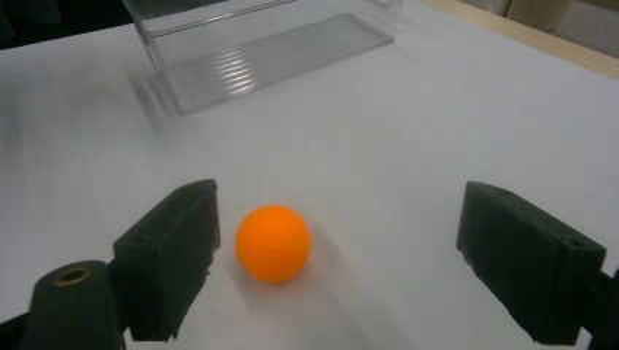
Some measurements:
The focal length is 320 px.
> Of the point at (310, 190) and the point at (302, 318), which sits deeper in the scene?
The point at (310, 190)
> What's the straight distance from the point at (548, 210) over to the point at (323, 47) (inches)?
9.1 in
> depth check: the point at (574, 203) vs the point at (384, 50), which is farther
The point at (384, 50)
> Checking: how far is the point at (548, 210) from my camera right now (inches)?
8.1 in
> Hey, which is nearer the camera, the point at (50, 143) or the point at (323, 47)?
The point at (50, 143)
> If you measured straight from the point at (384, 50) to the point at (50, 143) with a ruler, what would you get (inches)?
12.9 in
